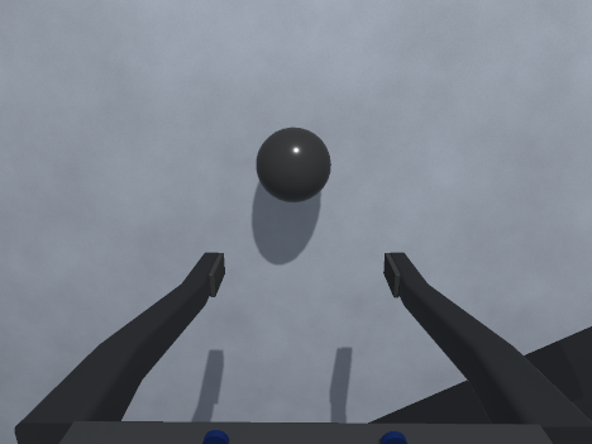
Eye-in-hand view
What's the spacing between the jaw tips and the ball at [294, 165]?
4.5 cm.
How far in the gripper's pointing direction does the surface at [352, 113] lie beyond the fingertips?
6.0 cm.
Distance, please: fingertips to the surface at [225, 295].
9.9 cm.
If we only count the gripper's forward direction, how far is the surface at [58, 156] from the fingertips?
6.5 cm.
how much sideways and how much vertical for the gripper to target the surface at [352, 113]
Right by 2.7 cm, up by 6.1 cm.
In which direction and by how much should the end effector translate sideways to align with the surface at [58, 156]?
Left by 14.9 cm.
